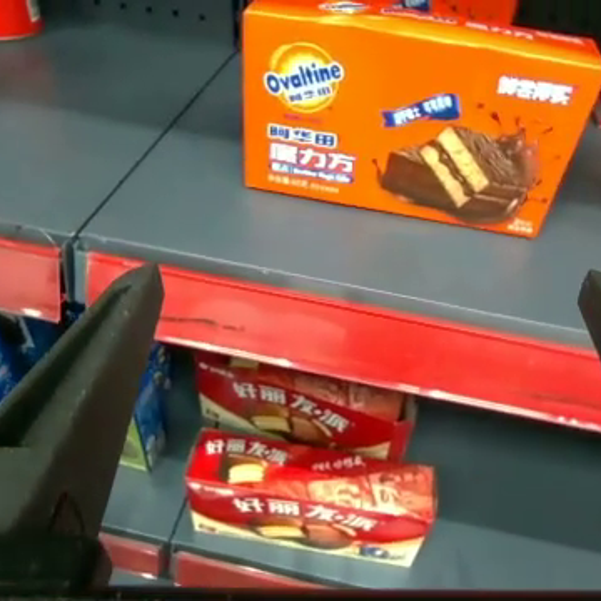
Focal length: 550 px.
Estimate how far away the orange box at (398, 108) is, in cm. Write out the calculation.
True span ≈ 17.6 cm
Endpoints: (244, 81), (576, 141)
Span in pixels = √((576 - 244)² + (141 - 81)²) = 337 px
Distance = focal length · true span / span in pixels = 550 · 17.6 / 337 = 28.7 cm
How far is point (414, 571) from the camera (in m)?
0.609
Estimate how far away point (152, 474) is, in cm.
63.9
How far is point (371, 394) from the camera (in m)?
0.593
